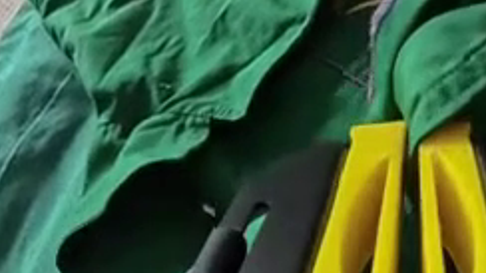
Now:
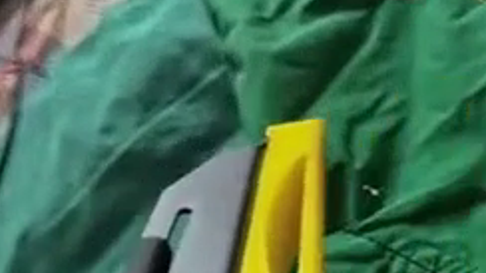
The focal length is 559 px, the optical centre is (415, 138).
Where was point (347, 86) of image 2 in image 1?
[143, 41]
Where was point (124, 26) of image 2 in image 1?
out of view
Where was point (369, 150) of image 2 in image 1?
[162, 67]
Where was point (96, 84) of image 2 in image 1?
out of view
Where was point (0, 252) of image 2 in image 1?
out of view
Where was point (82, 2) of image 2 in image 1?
out of view
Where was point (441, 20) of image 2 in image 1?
out of view
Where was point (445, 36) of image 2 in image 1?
out of view
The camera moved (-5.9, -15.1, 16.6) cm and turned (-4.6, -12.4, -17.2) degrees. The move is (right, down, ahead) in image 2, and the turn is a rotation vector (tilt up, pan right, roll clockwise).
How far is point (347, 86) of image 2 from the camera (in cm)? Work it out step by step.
Match in image 1: (143, 41)
Lens distortion: too large to triangulate
Estimated depth ≈ 33.3 cm
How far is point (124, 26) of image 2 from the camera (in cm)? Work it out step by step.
Match in image 1: out of view, so can't triangulate
Estimated depth ≈ 51.0 cm
